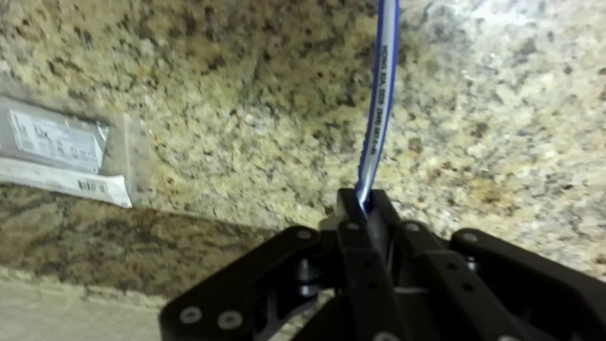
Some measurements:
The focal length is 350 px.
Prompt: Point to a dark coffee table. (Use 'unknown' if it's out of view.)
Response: unknown

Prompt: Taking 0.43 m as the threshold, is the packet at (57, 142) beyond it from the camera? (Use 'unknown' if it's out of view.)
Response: No

